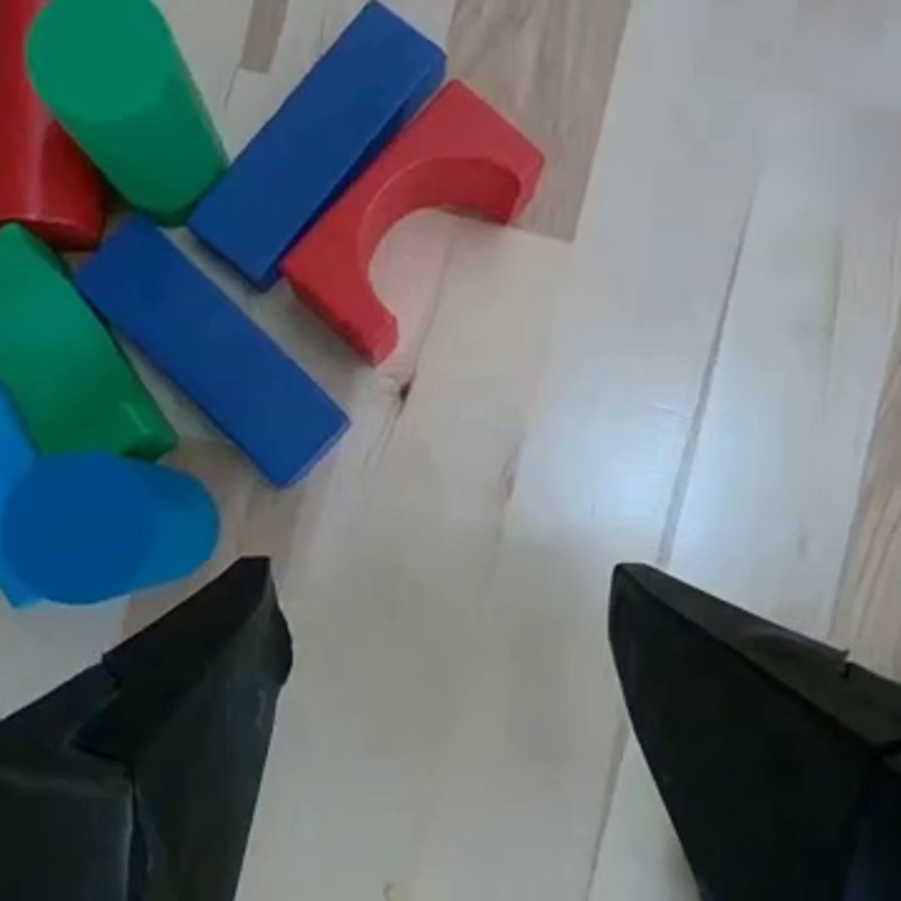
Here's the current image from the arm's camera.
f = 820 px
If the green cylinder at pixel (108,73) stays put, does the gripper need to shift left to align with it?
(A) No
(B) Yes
B
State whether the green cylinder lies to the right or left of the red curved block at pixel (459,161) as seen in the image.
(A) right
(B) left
B
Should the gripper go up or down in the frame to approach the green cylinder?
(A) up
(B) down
A
